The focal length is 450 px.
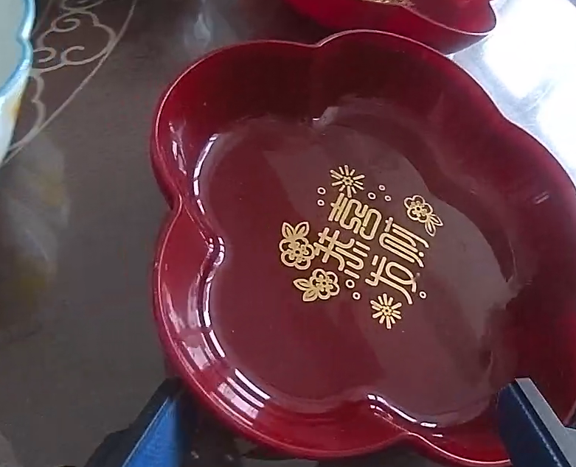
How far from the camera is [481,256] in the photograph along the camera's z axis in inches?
6.71

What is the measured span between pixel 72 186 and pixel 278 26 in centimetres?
15.2

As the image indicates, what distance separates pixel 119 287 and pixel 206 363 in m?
0.061

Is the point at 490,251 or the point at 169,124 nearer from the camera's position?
the point at 169,124

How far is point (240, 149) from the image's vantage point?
6.58 inches

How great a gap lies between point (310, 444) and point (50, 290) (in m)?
0.110

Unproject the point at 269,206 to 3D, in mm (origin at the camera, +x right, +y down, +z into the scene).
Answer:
(-7, -9, 159)

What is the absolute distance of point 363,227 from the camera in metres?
0.164

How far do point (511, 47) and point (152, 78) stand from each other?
27.9cm

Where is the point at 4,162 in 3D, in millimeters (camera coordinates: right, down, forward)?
(-126, -33, 171)

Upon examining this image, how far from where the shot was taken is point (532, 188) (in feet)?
0.554

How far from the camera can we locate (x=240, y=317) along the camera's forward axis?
13.8cm

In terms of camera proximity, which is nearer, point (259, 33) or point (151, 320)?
point (151, 320)

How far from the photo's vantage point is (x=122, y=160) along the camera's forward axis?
0.185 m

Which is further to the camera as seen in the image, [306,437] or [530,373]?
[530,373]

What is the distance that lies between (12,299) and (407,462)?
16.1cm

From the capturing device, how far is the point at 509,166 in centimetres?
17.3

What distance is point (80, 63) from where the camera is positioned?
206mm

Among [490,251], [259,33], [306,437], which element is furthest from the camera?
[259,33]

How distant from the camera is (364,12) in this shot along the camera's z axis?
0.225 m

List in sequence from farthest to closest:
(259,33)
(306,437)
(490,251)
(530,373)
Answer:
(259,33)
(490,251)
(530,373)
(306,437)

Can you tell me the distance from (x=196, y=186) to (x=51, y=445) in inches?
4.06

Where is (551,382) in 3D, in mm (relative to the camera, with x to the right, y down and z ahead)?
(89, 51, 131)
